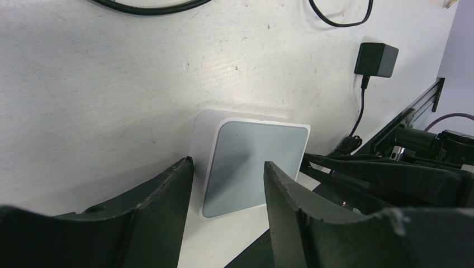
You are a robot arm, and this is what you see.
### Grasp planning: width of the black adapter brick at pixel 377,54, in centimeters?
About 3.3 centimeters.

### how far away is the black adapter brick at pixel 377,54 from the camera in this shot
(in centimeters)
I'd say 25.7 centimeters.

